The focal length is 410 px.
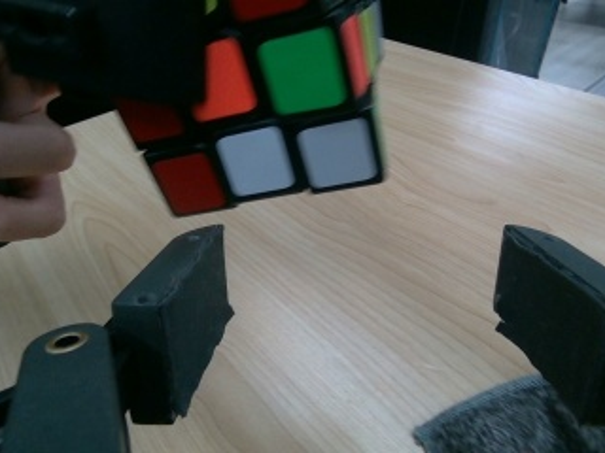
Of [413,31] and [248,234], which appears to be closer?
[248,234]

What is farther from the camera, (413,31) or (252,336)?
(413,31)

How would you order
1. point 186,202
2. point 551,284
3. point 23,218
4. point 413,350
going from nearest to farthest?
1. point 551,284
2. point 186,202
3. point 23,218
4. point 413,350

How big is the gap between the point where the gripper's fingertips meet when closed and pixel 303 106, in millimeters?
45

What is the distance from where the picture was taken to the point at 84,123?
1.476ft

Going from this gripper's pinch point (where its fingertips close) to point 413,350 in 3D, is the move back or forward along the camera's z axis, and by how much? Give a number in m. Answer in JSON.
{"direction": "forward", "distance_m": 0.100}

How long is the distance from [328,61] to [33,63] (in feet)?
0.186

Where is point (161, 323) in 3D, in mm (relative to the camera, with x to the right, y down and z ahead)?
(-23, 16, 68)

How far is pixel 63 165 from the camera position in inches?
5.99

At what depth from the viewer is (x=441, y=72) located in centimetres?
48.9

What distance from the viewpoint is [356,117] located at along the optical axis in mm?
82

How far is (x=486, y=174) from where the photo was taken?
32.3 cm

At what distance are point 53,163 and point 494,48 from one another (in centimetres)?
165.6

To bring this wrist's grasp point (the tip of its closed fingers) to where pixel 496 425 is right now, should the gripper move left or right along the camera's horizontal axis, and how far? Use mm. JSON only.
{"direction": "right", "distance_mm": 63}

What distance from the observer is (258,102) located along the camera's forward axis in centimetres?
8.3

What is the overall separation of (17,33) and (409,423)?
0.630ft

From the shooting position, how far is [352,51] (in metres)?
0.076

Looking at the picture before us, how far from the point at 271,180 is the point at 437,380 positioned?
155 millimetres

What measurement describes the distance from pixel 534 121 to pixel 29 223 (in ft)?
1.342

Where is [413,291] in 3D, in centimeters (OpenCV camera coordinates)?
(6.6, 3.9, 24.0)

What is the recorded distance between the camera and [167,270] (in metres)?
0.078

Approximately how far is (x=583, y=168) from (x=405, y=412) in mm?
262

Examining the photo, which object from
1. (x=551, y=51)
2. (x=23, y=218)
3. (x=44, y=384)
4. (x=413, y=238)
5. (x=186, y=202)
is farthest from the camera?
(x=551, y=51)

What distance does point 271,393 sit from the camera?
7.90 inches

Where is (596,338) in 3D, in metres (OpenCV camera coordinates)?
(0.049, 0.019, 0.064)

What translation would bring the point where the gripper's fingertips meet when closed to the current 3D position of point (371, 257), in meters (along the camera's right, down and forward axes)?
(0.029, 0.014, 0.153)
